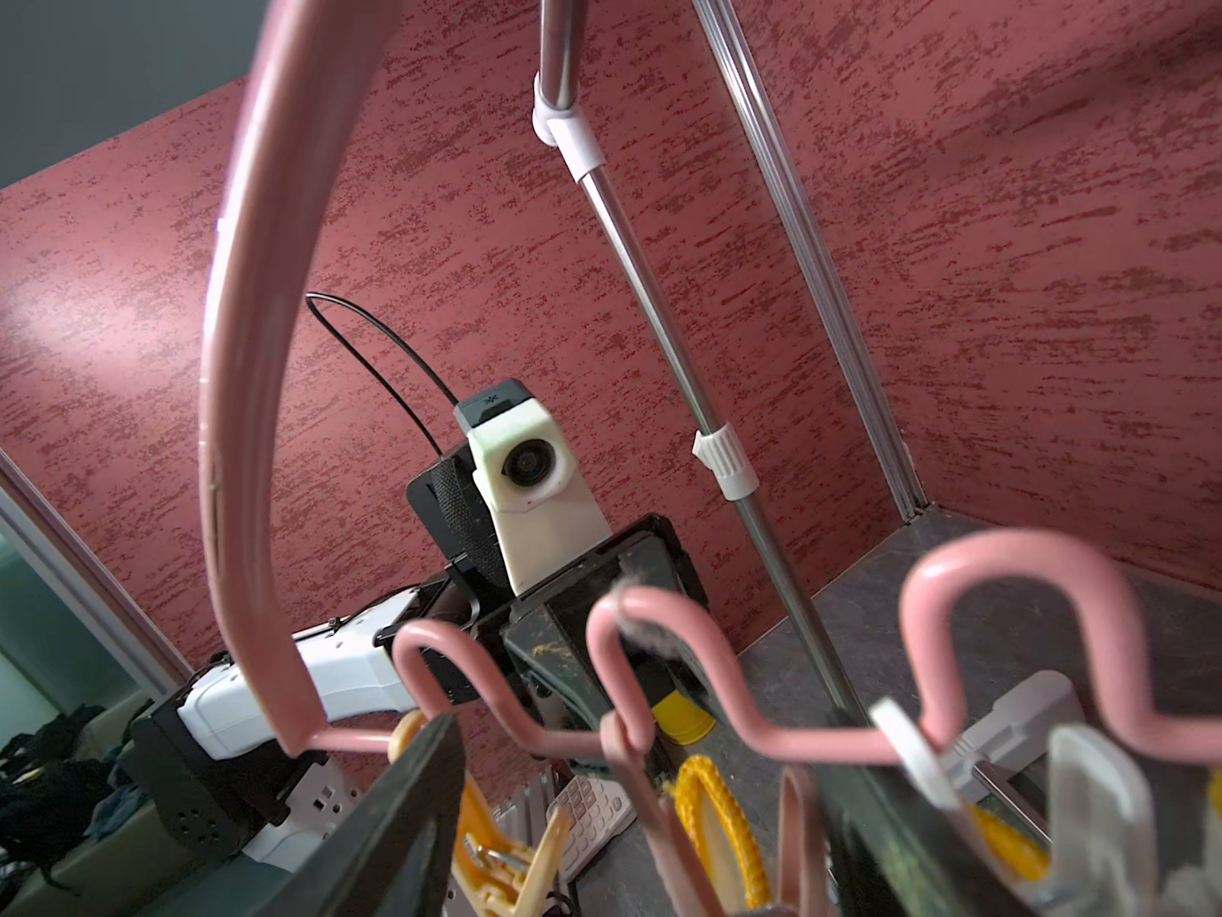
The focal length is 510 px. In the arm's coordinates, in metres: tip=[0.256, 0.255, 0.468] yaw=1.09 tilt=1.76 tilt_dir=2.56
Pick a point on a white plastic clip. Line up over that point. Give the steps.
White plastic clip: at (719, 450)
Where the gripper would land: (641, 742)
Error right in the picture: about 0.042 m
Error up in the picture: about 0.283 m
Picture right, in the arm's axes = (cos(yaw), sin(yaw)) = (cos(1.09), sin(1.09)) = (0.462, 0.887)
Picture up, in the arm's axes = (-sin(yaw), cos(yaw)) = (-0.887, 0.462)
Move = error right * picture right + error up * picture up = 0.042 * (0.462, 0.887) + 0.283 * (-0.887, 0.462) = (-0.232, 0.168) m
Target = tip + move = (0.256, 0.255) + (-0.232, 0.168) = (0.024, 0.423) m
Distance to move = sqrt((-0.232)^2 + 0.168^2) = 0.286 m
Already lined up (within 0.02 m)? 0.286 >= 0.02, so no
